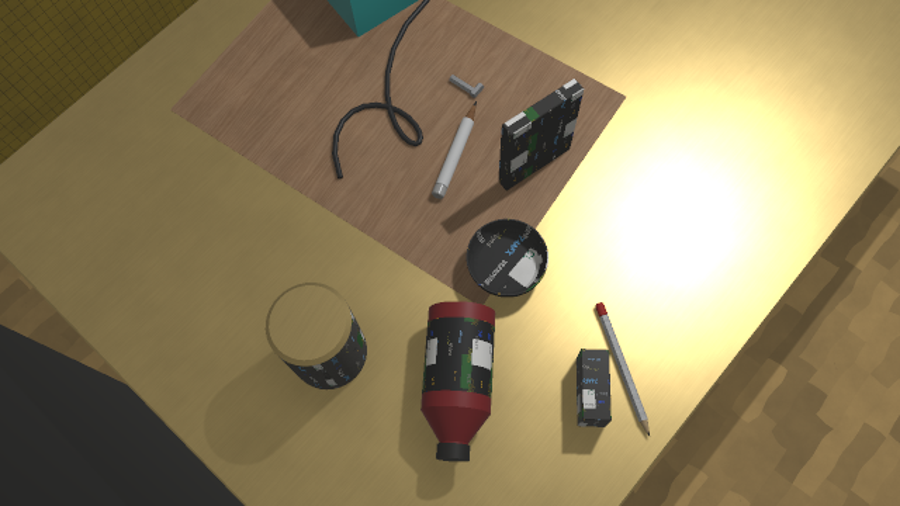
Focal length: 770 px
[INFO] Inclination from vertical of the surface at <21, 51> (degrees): 0
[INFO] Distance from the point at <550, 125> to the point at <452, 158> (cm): 12
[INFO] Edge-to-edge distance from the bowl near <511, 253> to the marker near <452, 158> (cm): 6
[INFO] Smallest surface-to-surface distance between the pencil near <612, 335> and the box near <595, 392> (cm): 1
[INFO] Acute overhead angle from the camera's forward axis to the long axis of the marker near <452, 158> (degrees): 25
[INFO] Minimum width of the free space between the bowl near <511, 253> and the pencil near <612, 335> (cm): 6
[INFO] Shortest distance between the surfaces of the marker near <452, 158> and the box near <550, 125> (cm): 5
